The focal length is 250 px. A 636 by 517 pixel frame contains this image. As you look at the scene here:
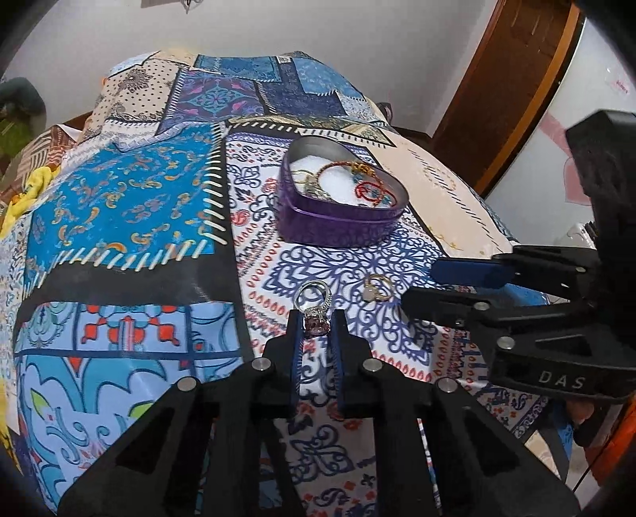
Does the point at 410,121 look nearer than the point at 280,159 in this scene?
No

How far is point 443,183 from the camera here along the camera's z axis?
291 millimetres

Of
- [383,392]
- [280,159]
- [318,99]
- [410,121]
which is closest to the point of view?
[383,392]

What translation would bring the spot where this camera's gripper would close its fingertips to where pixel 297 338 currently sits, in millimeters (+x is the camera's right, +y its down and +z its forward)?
(-9, -1, -35)

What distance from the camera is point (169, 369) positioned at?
8.9 cm

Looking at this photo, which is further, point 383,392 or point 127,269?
point 127,269

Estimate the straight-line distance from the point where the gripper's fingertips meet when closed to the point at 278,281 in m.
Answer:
0.032

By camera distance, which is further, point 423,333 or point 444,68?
point 444,68

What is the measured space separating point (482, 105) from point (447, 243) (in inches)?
75.08

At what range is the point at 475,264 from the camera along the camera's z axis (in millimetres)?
124

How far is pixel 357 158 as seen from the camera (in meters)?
0.188

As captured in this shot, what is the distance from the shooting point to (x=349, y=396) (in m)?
0.067

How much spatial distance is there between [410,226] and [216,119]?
0.351 metres

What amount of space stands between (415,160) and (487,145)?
5.330 feet

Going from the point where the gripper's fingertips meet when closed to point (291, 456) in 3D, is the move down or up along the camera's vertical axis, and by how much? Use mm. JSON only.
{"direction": "down", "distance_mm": 57}

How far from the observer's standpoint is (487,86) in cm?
115.7

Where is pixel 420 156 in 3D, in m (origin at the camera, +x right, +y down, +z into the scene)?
(0.156, -0.152, 0.330)

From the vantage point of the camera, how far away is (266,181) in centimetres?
18.5

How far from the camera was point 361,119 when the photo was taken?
1.676 ft

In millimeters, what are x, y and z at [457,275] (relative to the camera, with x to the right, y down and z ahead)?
(85, 12, 132)

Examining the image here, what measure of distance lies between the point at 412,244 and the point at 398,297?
2.26 inches

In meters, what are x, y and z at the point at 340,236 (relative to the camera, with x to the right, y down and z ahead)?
(0.014, -0.012, 0.152)

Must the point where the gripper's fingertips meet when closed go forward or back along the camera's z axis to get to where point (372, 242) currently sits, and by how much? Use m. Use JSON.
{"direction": "forward", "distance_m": 0.040}

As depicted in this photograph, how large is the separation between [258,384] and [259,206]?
0.131 metres

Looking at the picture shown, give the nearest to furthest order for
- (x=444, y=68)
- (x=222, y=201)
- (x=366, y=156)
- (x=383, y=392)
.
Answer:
(x=383, y=392), (x=222, y=201), (x=366, y=156), (x=444, y=68)

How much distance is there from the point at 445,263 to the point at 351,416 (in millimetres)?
109

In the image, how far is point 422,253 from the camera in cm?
17.7
